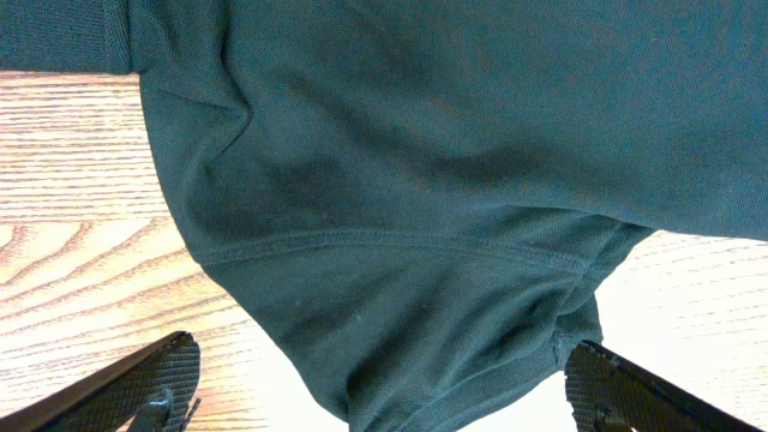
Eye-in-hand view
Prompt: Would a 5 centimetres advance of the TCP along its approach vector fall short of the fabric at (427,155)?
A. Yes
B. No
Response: A

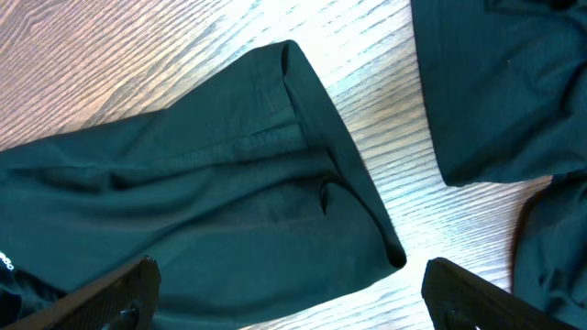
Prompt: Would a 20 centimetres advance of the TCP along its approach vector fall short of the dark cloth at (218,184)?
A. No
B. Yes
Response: A

